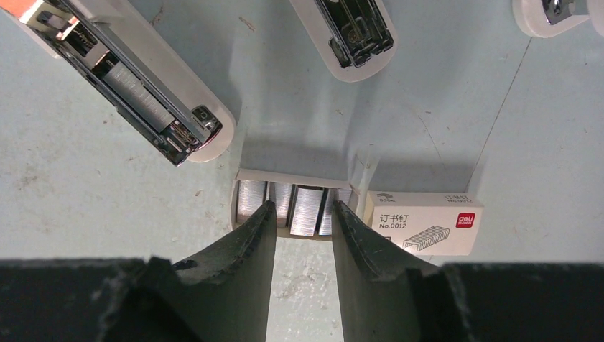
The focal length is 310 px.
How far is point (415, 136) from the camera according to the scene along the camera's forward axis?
0.483 feet

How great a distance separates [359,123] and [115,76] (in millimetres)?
100

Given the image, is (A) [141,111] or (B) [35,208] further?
(B) [35,208]

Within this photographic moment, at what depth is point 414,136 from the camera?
0.15 meters

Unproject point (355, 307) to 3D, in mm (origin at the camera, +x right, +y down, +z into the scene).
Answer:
(15, 38, 85)

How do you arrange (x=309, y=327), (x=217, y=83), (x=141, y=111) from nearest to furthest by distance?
(x=141, y=111)
(x=217, y=83)
(x=309, y=327)

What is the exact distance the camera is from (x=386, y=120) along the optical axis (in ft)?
0.47

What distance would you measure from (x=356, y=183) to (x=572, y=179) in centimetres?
11.4

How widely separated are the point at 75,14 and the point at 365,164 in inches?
4.98

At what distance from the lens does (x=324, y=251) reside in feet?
0.57

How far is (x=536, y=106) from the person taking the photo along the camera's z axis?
142 mm

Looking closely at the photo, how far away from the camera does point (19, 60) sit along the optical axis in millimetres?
130

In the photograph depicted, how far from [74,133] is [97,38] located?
6.1cm

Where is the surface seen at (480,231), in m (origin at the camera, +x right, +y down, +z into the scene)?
(0.100, 0.034, 0.171)

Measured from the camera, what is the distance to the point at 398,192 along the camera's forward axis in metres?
0.16

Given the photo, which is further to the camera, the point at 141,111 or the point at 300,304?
the point at 300,304

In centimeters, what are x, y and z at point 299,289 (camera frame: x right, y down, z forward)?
(-0.2, 7.2, 18.7)

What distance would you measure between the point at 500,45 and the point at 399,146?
0.06 metres

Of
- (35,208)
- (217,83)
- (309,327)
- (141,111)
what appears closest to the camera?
(141,111)

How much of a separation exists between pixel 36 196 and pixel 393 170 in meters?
0.18

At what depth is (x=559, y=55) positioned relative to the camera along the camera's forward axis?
5.23 inches

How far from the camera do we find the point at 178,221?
0.541ft

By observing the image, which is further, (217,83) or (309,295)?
(309,295)
